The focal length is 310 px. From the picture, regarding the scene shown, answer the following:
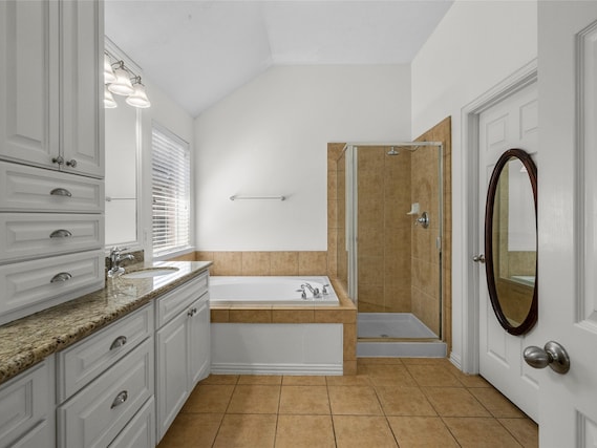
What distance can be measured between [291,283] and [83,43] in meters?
2.52

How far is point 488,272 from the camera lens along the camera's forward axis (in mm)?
2093

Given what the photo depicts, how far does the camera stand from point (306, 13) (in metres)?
2.57

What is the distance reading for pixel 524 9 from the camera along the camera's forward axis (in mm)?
1693

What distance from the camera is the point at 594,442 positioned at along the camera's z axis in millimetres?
582

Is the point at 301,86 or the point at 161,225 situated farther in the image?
the point at 301,86

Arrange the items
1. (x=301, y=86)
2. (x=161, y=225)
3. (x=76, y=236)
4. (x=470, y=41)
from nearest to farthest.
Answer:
(x=76, y=236)
(x=470, y=41)
(x=161, y=225)
(x=301, y=86)

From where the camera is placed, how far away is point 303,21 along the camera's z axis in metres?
2.67

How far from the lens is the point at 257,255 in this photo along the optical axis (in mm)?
3410

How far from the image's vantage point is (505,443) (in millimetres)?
1632

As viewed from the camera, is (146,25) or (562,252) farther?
(146,25)

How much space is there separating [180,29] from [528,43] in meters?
2.16

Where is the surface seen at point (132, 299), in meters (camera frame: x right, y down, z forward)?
(-0.66, 0.30, 1.22)

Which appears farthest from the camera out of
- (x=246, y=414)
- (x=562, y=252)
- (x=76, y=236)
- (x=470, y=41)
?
(x=470, y=41)

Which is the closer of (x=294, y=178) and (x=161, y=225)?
(x=161, y=225)

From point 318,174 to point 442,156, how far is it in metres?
1.27

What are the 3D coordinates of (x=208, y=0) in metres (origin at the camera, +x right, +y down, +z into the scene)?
(-0.61, -1.52, 2.09)

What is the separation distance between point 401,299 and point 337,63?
2571mm

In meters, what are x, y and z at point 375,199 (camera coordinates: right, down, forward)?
(0.71, -0.22, 2.88)

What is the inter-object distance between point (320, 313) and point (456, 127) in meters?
1.75

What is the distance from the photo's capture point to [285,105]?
341cm

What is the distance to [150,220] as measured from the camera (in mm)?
2518

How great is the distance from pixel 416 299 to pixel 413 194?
3.26 ft
